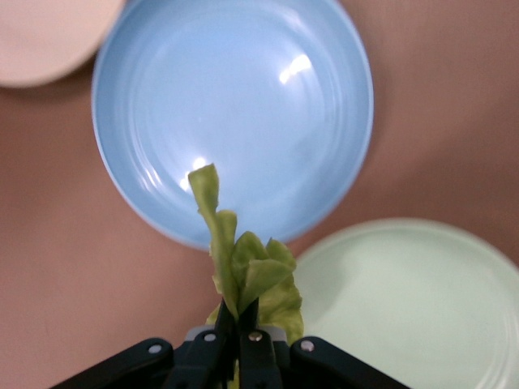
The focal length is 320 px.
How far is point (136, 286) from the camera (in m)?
0.274
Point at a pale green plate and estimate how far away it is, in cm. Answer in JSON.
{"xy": [414, 300], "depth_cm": 23.6}
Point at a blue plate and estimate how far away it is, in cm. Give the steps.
Location: (236, 113)
Endpoints: (94, 125), (371, 125)
Size in the image = 371 − 94 = 277 px
Real size ≈ 19.5 cm
Depth = focal length × real size / size in the image = 320 × 19.5 / 277 = 22.5 cm
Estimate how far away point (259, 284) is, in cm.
14.8
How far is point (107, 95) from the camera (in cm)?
22.9
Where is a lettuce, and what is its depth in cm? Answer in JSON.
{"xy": [242, 271], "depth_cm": 14.9}
